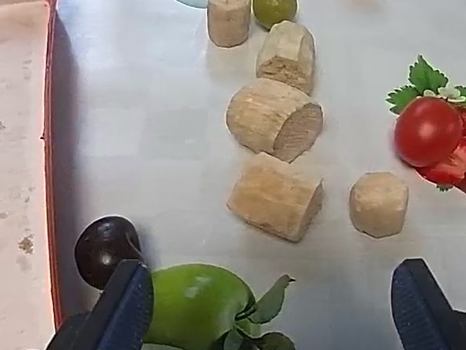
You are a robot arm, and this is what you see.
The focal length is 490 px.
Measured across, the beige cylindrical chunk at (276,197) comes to 3 cm.
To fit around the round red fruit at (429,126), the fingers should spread 3 cm.
